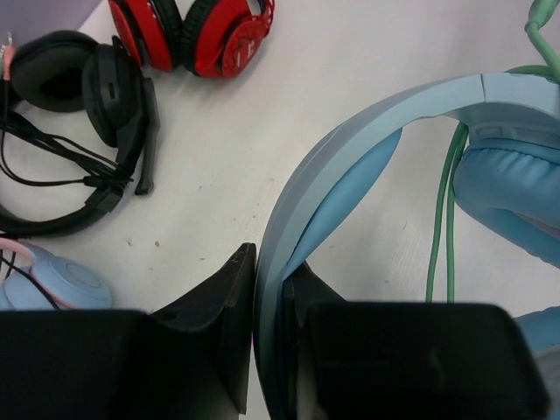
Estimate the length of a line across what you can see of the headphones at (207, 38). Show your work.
Actual size ≈ 13.8 cm
Endpoints: (121, 38), (262, 38)
Size in the image = 262 − 121 = 141 px
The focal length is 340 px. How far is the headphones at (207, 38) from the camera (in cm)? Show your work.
Distance from the camera = focal length × actual size ÷ size in the image = 340 × 13.8 ÷ 141 = 33.3 cm
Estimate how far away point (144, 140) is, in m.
0.331
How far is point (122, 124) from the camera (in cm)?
30.8
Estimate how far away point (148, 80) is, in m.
0.326
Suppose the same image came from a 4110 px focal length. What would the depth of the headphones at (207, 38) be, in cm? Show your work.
Distance from the camera = focal length × actual size ÷ size in the image = 4110 × 13.8 ÷ 141 = 402.3 cm
